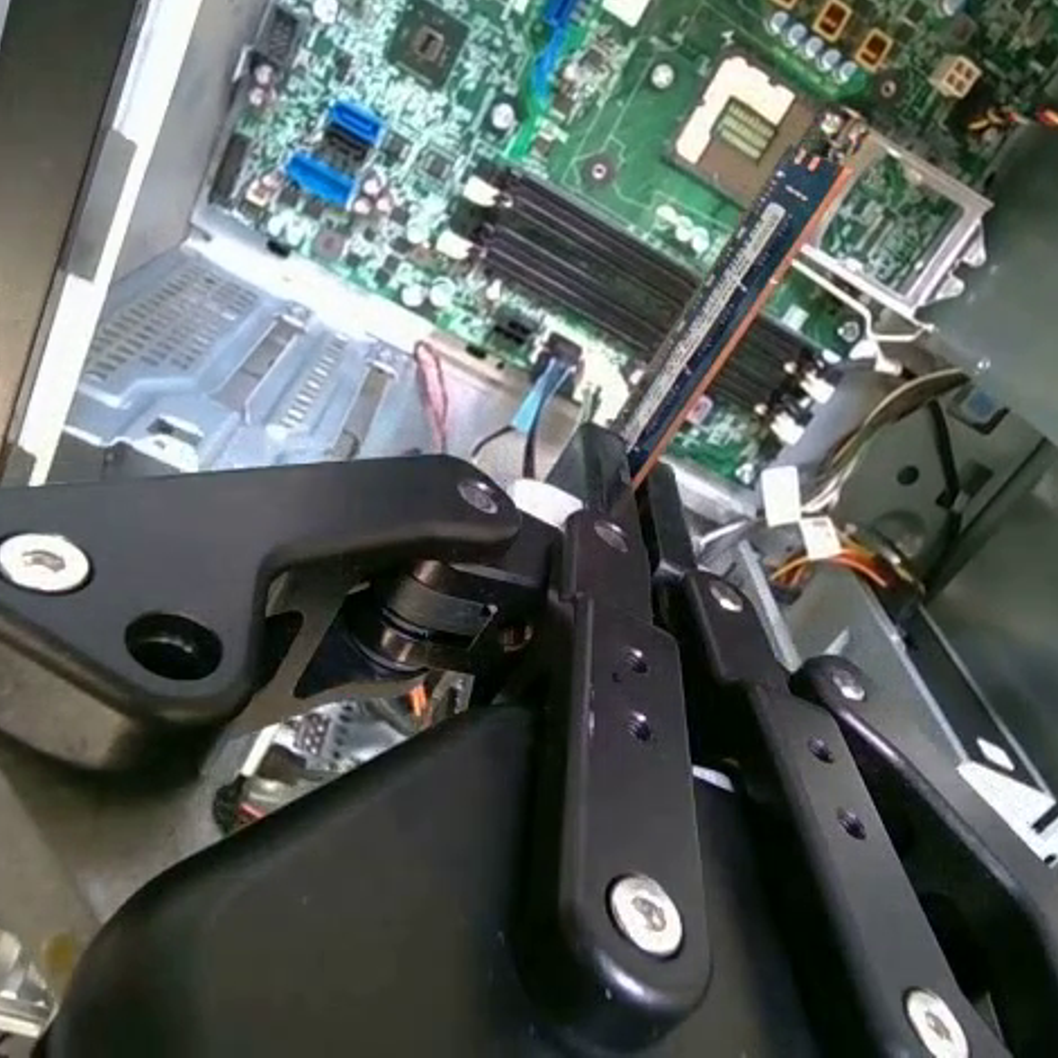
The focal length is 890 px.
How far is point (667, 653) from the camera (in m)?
0.10
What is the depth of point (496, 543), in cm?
10.5
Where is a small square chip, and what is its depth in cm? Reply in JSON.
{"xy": [428, 39], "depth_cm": 29.8}
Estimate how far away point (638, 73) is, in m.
0.31
